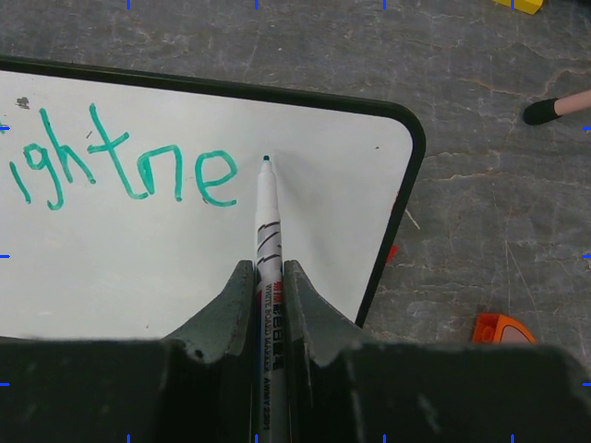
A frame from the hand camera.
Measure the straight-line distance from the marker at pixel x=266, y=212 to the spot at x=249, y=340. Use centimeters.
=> 8.1 centimeters
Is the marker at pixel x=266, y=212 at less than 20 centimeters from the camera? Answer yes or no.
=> yes
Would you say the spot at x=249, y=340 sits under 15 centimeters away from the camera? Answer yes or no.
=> yes
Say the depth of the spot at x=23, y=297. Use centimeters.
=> 25.2 centimeters
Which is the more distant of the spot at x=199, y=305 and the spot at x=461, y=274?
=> the spot at x=461, y=274
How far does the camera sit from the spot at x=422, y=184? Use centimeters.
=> 35.2 centimeters
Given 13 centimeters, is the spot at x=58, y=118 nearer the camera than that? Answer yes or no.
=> no
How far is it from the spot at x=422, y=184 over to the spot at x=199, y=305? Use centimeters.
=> 21.6 centimeters
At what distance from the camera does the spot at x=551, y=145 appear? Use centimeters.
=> 36.7 centimeters
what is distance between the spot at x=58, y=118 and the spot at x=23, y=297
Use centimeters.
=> 14.2 centimeters
